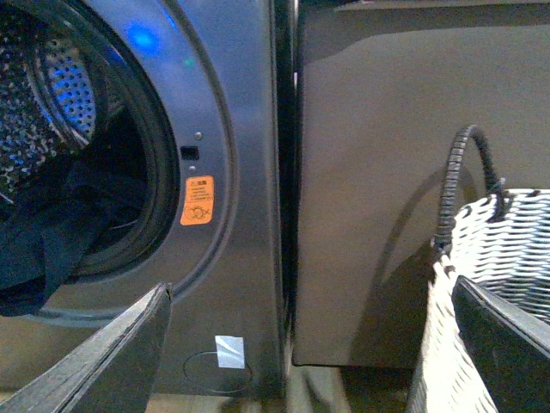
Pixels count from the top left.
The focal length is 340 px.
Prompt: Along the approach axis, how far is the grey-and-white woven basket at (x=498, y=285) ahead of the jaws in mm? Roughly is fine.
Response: ~225 millimetres

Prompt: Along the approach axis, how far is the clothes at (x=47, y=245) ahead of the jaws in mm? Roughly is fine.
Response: ~247 millimetres

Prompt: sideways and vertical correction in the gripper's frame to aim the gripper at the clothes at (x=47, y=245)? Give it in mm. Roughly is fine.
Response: 276 millimetres left, then 165 millimetres down

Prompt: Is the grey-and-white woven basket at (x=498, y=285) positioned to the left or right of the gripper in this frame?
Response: right

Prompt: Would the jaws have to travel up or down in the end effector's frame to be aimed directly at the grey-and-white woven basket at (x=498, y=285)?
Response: down

